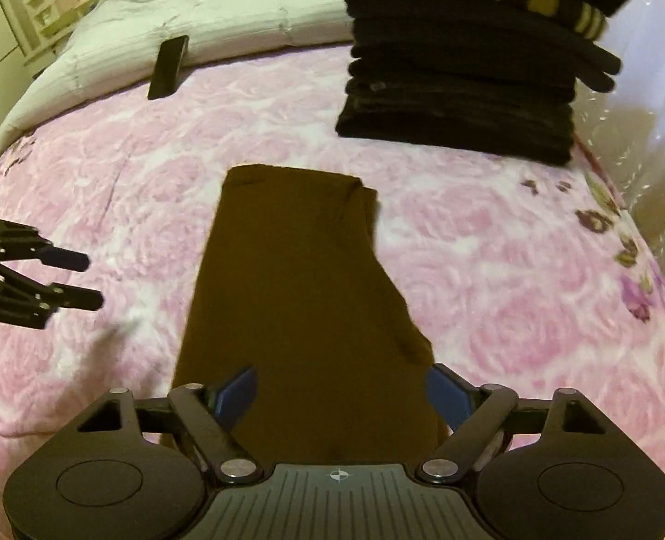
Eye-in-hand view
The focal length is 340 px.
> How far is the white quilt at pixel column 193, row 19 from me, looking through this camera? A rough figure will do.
59 centimetres
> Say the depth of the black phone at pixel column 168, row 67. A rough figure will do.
59 centimetres
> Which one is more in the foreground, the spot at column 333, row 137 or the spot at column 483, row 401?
The spot at column 483, row 401
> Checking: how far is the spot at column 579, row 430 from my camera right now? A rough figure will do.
7 centimetres
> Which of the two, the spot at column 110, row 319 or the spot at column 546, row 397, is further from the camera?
The spot at column 110, row 319
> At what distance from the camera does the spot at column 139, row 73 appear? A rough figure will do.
63 centimetres
